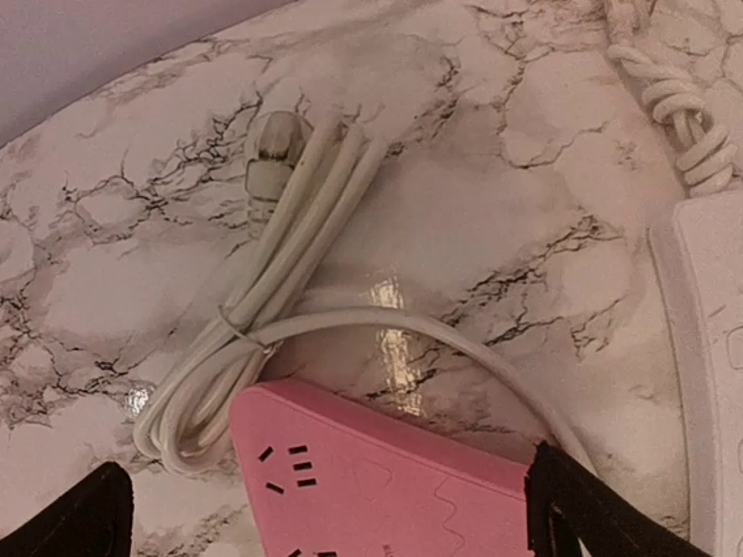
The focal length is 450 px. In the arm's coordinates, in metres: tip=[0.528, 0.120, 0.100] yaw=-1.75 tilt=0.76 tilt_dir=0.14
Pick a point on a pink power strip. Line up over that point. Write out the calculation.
Pink power strip: pixel (360, 494)
Spot straight below the gripper: (365, 456)
Offset right in the picture: about -0.001 m
Offset up in the picture: about -0.014 m
Picture right, in the arm's axes = (cos(yaw), sin(yaw)) = (cos(-1.75), sin(-1.75)) = (-0.178, -0.984)
Picture up, in the arm's axes = (-sin(yaw), cos(yaw)) = (0.984, -0.178)
Move = offset right * picture right + offset up * picture up = -0.001 * (-0.178, -0.984) + (-0.014) * (0.984, -0.178) = (-0.014, 0.003) m
Goal = tip + move = (0.528, 0.120) + (-0.014, 0.003) = (0.514, 0.123) m
Length of the move = sqrt((-0.014)^2 + 0.003^2) = 0.014 m
Already lined up (within 0.02 m)? 0.014 < 0.02, so yes
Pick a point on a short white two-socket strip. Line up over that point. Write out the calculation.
Short white two-socket strip: pixel (700, 243)
Spot straight below the gripper: (365, 456)
Offset right in the picture: about 0.134 m
Offset up in the picture: about 0.065 m
Picture right, in the arm's axes = (cos(yaw), sin(yaw)) = (cos(-1.75), sin(-1.75)) = (-0.178, -0.984)
Picture up, in the arm's axes = (-sin(yaw), cos(yaw)) = (0.984, -0.178)
Move = offset right * picture right + offset up * picture up = 0.134 * (-0.178, -0.984) + 0.065 * (0.984, -0.178) = (0.040, -0.143) m
Goal = tip + move = (0.528, 0.120) + (0.040, -0.143) = (0.568, -0.023) m
Length of the move = sqrt(0.040^2 + (-0.143)^2) = 0.148 m
Already lined up (within 0.02 m)? 0.148 >= 0.02, so no
